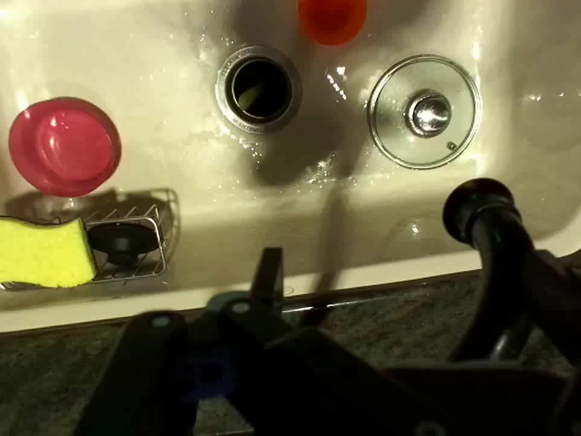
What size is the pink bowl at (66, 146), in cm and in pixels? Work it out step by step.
Actual span ≈ 12.7 cm
Edge pixels: (64, 97), (64, 197)
Span in pixels = 197 − 97 = 100 px
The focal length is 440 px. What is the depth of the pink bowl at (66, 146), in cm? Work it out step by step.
Distance from the camera = focal length × actual span ÷ span in pixels = 440 × 12.7 ÷ 100 = 55.9 cm
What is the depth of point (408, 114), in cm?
58.8
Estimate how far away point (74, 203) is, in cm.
60.7
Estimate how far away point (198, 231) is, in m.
0.626
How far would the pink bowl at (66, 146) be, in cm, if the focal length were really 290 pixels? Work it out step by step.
Distance from the camera = focal length × actual span ÷ span in pixels = 290 × 12.7 ÷ 100 = 36.8 cm
